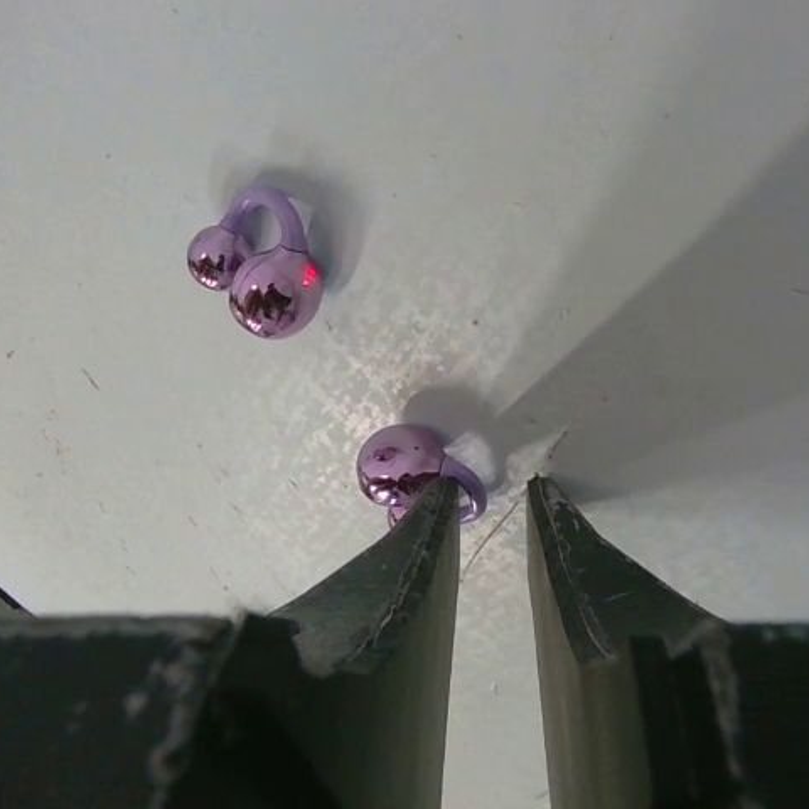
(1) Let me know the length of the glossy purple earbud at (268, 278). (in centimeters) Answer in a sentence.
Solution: The estimate for the length of the glossy purple earbud at (268, 278) is 2.6 cm.
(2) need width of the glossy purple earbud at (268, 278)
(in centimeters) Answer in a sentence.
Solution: The true width of the glossy purple earbud at (268, 278) is 1.9 cm.
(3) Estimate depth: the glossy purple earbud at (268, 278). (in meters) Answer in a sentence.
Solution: From the lens, the glossy purple earbud at (268, 278) is about 0.133 m away.
